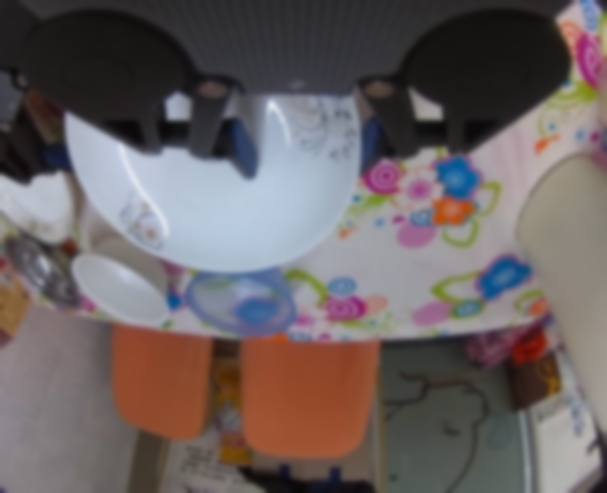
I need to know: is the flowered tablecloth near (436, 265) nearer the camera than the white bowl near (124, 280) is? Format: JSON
{"result": true}
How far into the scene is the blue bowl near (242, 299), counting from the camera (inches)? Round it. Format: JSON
{"result_in": 12}
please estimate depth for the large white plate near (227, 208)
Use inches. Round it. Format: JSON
{"result_in": 7}
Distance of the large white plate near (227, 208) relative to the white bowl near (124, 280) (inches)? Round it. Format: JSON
{"result_in": 8}
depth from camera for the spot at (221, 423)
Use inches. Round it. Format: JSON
{"result_in": 38}
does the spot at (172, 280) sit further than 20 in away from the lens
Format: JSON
{"result": false}
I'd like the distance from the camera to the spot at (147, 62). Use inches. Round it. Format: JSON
{"result_in": 2}
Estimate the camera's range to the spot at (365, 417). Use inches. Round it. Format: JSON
{"result_in": 25}
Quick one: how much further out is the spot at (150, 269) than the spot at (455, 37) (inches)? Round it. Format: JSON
{"result_in": 8}
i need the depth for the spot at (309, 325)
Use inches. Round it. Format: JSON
{"result_in": 13}
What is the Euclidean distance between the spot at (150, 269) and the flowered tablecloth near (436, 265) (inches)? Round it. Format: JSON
{"result_in": 11}
